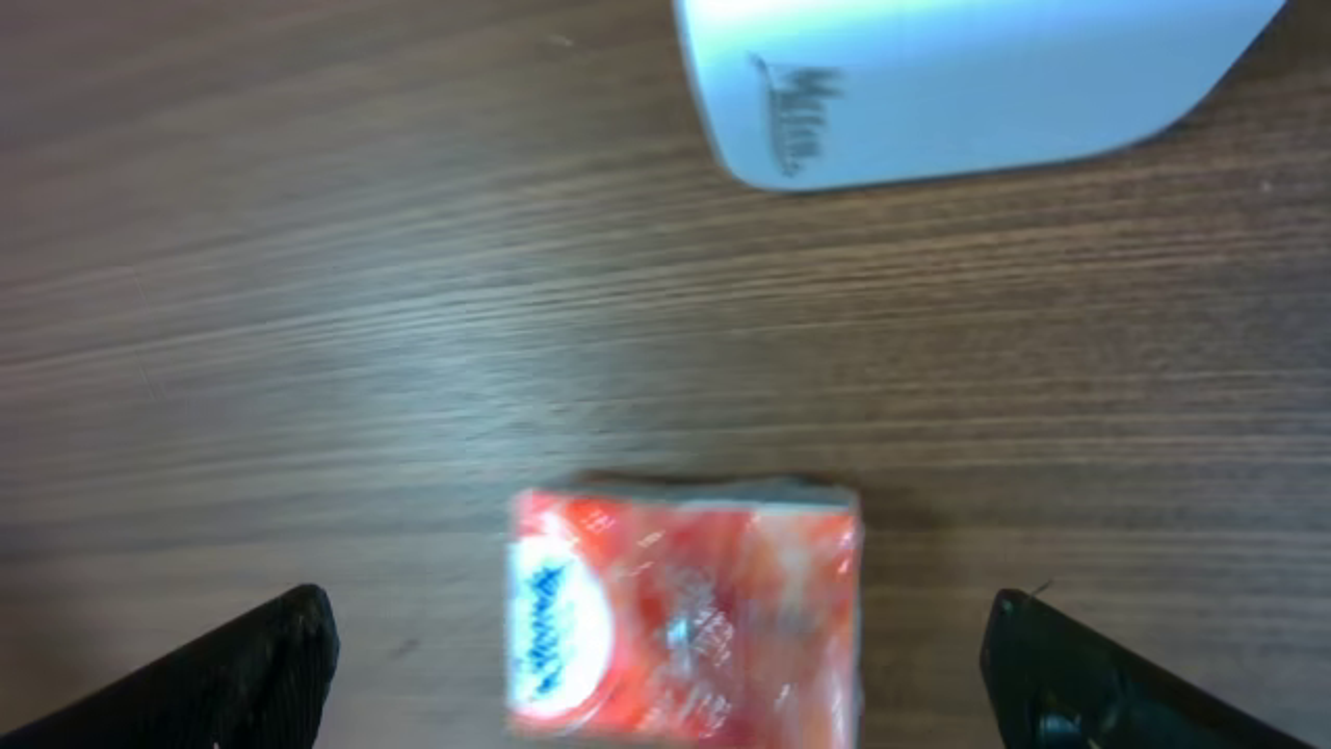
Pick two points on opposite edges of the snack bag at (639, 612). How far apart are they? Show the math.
Physical size ≈ 7.2 cm
Opposite edges: (508, 611), (857, 615)
Size in pixels = √((857 − 508)² + (615 − 611)²) = 349 px
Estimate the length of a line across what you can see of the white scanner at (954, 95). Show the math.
Physical size ≈ 9.0 cm
Opposite edges: (695, 95), (1203, 95)
Size in pixels = 1203 − 695 = 508 px
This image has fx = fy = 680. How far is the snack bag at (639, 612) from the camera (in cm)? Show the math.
Distance = focal length × physical size / size in pixels = 680 × 7.2 / 349 = 14.0 cm
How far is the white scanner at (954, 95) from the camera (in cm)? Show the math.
Distance = focal length × physical size / size in pixels = 680 × 9.0 / 508 = 12.0 cm
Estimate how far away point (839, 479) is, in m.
0.16
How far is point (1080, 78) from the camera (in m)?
0.11
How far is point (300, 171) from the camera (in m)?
0.20
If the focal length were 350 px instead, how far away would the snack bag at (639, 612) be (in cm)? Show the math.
Distance = focal length × physical size / size in pixels = 350 × 7.2 / 349 = 7.2 cm
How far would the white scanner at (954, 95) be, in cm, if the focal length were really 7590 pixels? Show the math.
Distance = focal length × physical size / size in pixels = 7590 × 9.0 / 508 = 134.5 cm
